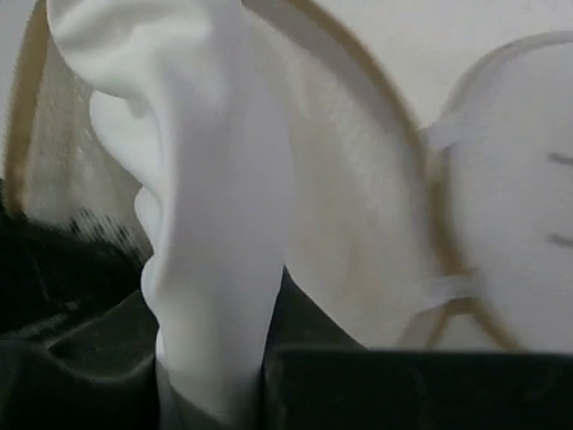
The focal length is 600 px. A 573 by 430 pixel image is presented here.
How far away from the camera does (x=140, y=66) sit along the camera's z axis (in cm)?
8.9

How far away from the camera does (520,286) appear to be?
250mm

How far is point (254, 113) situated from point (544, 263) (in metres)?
0.198

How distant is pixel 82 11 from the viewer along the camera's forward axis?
95mm

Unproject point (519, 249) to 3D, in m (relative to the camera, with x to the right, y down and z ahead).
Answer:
(0.095, 0.014, 0.251)

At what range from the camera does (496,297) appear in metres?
0.249

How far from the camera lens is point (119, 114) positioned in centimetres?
10.0

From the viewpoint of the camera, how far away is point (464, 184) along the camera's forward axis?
0.254 m

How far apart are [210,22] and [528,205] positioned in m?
0.200

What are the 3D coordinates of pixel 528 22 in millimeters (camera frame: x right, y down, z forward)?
(134, -107, 330)

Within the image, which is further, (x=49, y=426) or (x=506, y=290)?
(x=506, y=290)

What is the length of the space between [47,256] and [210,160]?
54 mm

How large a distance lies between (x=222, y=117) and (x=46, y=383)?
0.055 m

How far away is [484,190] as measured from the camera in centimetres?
25.3

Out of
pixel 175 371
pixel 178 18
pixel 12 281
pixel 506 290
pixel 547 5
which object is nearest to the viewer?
pixel 175 371

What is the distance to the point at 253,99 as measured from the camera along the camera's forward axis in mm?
90

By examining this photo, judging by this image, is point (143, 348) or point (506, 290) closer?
point (143, 348)

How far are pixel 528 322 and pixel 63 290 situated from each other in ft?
0.625

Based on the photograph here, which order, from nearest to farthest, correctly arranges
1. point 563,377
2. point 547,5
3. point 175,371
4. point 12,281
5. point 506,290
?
point 563,377
point 175,371
point 12,281
point 506,290
point 547,5

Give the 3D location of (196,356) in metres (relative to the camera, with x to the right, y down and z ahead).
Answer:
(-0.012, 0.018, 0.079)

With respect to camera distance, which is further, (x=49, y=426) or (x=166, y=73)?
(x=166, y=73)

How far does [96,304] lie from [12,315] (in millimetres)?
19

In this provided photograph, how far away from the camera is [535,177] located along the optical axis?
254mm
